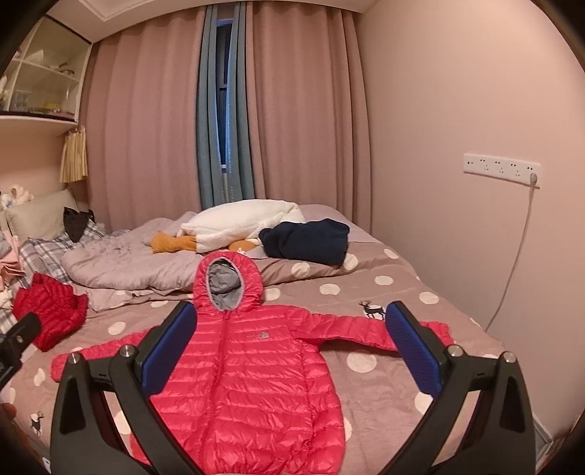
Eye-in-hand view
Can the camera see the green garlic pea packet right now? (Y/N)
N

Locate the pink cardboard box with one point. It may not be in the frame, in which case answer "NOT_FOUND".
NOT_FOUND

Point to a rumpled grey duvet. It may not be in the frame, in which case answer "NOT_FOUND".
121,263

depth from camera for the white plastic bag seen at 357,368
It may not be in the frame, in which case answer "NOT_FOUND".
NOT_FOUND

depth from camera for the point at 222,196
143.7 centimetres

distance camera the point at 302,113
135.5 centimetres

